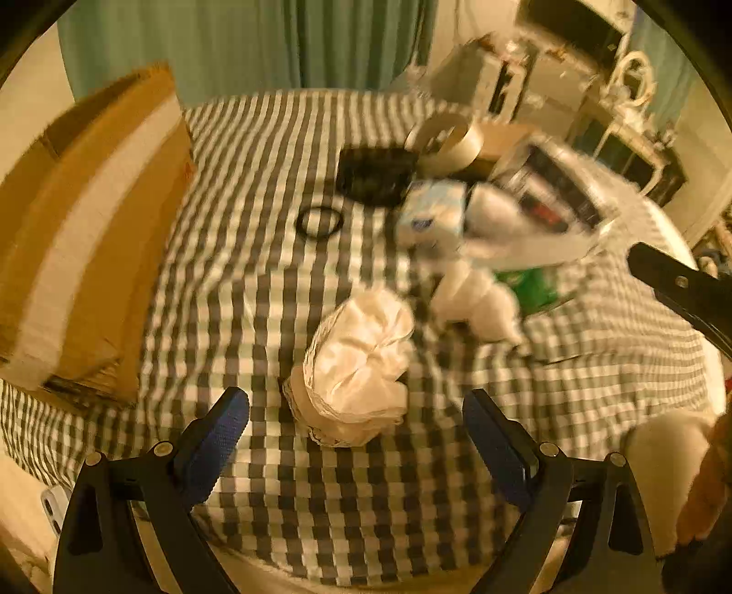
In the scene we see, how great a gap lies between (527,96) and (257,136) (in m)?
1.502

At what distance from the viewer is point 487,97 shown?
3.392 ft

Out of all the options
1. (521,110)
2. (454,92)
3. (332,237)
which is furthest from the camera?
(454,92)

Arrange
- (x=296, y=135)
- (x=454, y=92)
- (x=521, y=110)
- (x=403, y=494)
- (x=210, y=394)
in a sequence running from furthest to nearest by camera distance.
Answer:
(x=454, y=92) > (x=521, y=110) > (x=296, y=135) > (x=210, y=394) > (x=403, y=494)

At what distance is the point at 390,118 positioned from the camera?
330mm

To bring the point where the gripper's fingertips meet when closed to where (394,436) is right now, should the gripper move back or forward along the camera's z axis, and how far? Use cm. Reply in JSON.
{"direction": "forward", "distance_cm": 2.8}

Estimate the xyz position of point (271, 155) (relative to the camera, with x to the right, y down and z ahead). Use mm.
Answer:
(-103, -182, 285)

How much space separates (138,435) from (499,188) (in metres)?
0.335

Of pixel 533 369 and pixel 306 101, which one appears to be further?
pixel 306 101

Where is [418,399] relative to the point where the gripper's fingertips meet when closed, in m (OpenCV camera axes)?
(0.039, 0.023, 0.039)

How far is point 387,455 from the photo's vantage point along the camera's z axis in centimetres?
15.2

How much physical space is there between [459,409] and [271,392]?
122mm

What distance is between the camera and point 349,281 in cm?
20.6

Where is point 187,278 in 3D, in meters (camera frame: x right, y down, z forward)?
(-0.143, -0.026, 0.203)

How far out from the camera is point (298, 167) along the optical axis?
0.275m

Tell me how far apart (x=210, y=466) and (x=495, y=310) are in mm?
162

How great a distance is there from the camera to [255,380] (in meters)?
0.170

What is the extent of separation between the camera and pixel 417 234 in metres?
0.208

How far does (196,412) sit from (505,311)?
0.208 meters

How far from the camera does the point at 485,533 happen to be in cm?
12.3

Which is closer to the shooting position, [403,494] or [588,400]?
[403,494]

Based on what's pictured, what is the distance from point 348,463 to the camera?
0.491ft

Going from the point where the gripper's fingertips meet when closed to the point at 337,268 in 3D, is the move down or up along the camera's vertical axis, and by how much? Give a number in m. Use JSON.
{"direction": "up", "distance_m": 0.066}

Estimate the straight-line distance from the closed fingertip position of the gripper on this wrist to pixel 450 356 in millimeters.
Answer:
82

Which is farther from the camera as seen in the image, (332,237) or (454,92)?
(454,92)

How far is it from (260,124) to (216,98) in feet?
2.702

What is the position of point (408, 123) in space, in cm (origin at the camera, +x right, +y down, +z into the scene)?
(7.0, -26.2, 32.8)
